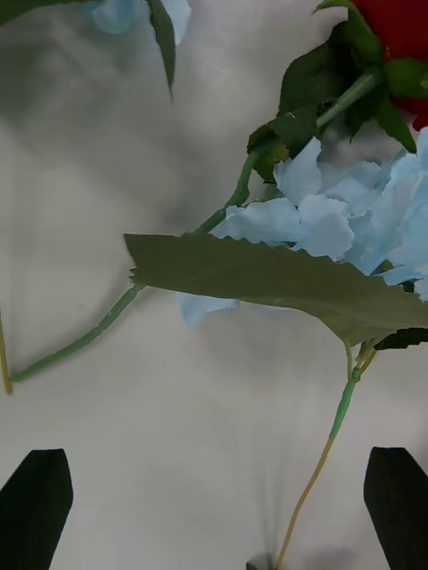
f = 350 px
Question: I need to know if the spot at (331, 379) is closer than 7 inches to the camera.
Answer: No.

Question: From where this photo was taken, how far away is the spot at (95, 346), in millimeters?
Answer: 203 millimeters.

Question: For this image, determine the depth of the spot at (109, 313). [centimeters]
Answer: 19.9 centimeters.

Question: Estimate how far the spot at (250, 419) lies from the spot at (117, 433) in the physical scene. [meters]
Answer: 0.082 meters.

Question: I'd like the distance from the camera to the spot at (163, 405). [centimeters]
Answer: 21.2 centimeters.

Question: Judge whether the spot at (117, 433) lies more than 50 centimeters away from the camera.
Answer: No.

